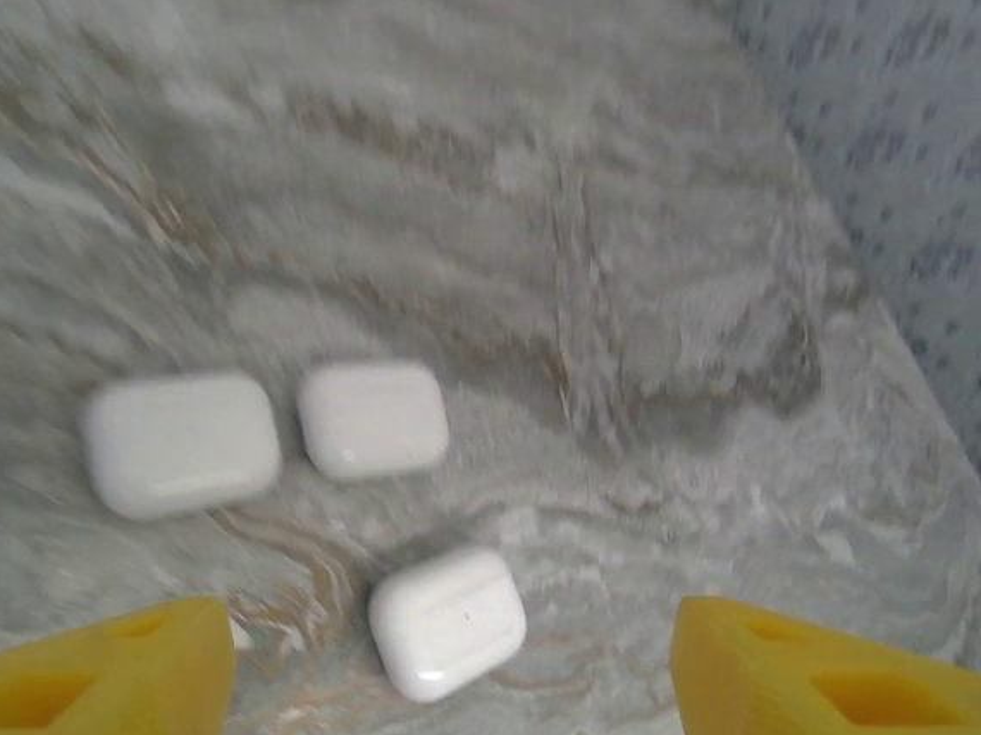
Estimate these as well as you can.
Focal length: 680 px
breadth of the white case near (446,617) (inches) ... 2
